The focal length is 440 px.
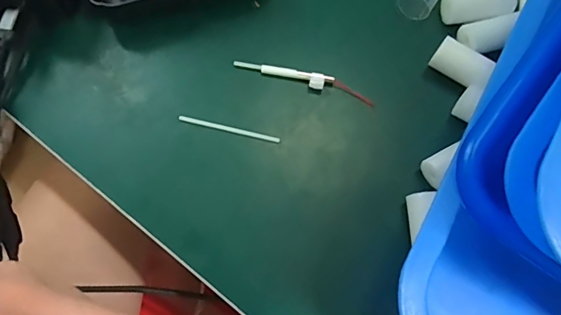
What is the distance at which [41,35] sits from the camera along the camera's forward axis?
27.0 cm

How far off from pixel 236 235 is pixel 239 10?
14.3 centimetres

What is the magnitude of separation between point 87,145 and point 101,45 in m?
0.065

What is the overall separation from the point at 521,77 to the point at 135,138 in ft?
0.670

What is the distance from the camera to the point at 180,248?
24.0 centimetres

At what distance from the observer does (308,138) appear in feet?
0.848

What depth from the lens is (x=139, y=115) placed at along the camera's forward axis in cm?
25.9

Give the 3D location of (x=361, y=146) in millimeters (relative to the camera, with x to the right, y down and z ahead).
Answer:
(48, -7, 260)

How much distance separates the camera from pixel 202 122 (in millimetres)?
258

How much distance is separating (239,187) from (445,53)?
0.144 m

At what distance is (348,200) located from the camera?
252 millimetres

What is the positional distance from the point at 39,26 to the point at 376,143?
21.7 centimetres

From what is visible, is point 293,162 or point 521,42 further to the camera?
point 293,162

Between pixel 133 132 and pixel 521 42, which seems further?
pixel 133 132

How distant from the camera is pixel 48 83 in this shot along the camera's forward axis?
265mm

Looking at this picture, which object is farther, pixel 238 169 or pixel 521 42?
pixel 238 169

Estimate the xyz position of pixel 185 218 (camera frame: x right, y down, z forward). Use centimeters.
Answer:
(-5.3, 3.4, 24.6)

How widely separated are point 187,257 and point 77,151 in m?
0.090

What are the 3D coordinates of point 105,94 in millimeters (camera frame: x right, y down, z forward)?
(-104, -38, 261)

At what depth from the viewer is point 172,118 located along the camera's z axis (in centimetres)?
25.8

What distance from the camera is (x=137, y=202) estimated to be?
0.812ft
